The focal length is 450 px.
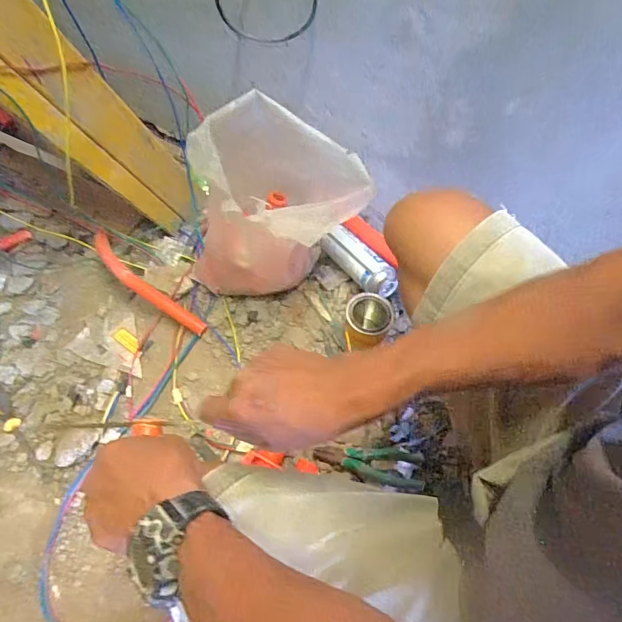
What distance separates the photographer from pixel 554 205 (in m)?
0.664

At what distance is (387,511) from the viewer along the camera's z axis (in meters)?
0.431

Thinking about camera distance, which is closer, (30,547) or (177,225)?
(30,547)

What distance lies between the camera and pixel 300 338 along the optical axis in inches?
34.17

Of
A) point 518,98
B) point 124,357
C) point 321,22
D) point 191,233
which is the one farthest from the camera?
point 191,233

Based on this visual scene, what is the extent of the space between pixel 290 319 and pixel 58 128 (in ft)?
1.625

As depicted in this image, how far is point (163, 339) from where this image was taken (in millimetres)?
852

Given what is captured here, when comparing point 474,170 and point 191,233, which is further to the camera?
point 191,233

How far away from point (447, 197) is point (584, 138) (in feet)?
0.725

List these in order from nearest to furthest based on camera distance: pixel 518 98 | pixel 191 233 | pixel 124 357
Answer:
pixel 518 98
pixel 124 357
pixel 191 233

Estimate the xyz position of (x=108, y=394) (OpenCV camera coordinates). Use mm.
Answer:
(-357, 148, 793)

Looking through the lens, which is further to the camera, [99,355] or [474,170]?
[99,355]

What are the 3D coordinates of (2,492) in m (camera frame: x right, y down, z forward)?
(-0.475, 0.279, 0.694)

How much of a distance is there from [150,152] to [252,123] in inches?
10.11

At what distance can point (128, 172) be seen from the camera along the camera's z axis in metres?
0.826

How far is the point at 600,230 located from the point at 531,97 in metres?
0.211

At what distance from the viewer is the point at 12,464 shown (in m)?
0.724

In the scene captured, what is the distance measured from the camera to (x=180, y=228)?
101.7 centimetres

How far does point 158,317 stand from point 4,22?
1.646ft

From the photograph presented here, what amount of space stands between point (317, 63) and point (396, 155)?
0.633ft

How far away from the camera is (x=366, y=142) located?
0.772 meters

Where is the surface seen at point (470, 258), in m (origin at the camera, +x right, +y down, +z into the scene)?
(0.169, -0.055, 0.476)

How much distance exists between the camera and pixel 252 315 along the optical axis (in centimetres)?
89.6
